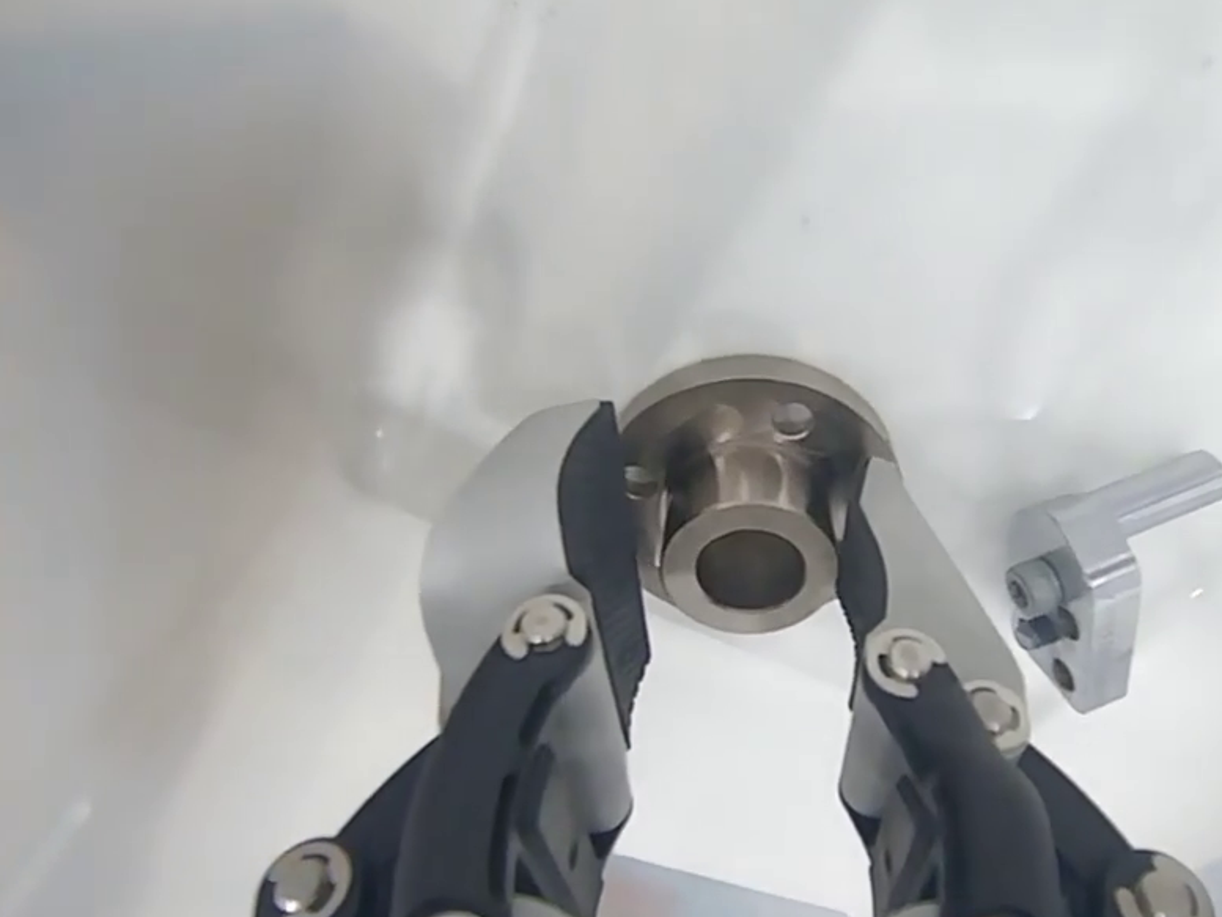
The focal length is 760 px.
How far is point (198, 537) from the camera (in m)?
0.15
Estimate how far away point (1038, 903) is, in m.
0.07
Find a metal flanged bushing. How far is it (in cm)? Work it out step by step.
Location: (750, 458)
Edges: (684, 613), (785, 362)
Apparent size = √((785 − 684)² + (613 − 362)²) = 271 px
Actual size ≈ 4.7 cm
Distance = focal length × actual size ÷ apparent size = 760 × 4.7 ÷ 271 = 13.2 cm
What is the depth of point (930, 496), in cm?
14.3
